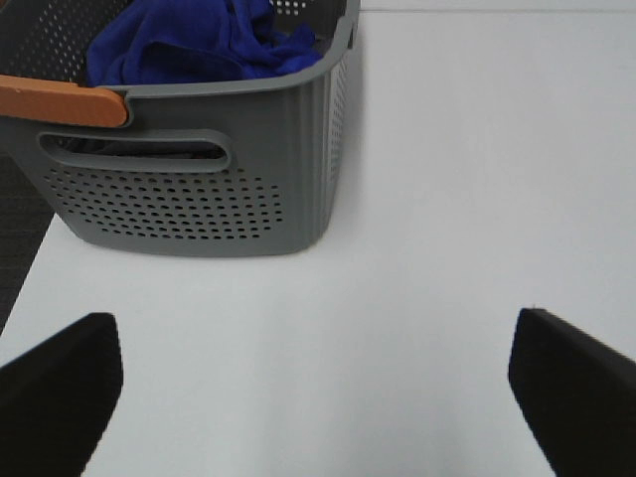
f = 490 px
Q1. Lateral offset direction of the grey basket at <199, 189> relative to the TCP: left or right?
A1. left

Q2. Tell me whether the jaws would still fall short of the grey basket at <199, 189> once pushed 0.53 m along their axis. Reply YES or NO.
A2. NO

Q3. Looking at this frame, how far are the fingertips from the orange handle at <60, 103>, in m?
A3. 0.225 m

